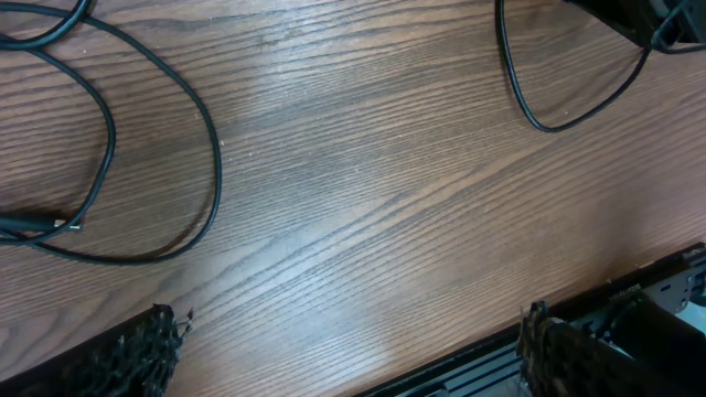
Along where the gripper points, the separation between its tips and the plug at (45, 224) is 11.5cm.
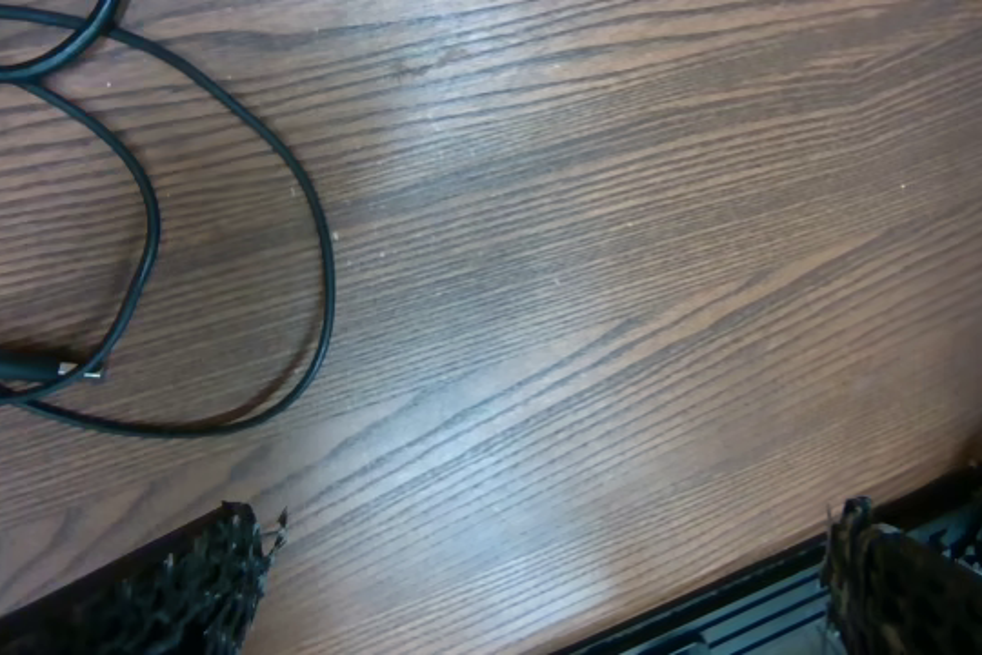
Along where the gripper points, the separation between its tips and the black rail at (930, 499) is 24.3cm.
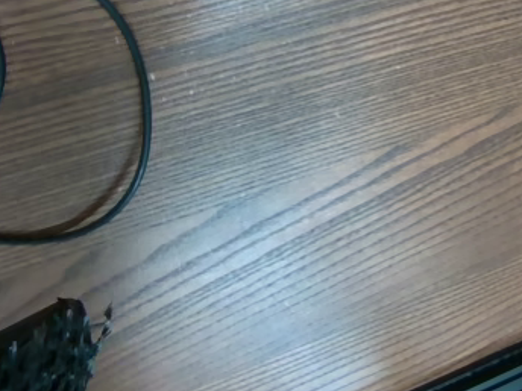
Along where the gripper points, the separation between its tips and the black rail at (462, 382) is 19.4cm.
